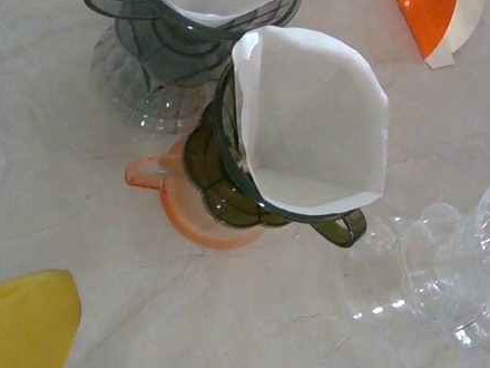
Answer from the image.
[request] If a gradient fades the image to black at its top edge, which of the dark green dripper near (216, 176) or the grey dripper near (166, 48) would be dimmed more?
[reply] the grey dripper
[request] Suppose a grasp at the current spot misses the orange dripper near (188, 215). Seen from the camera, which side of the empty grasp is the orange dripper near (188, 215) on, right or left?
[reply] left
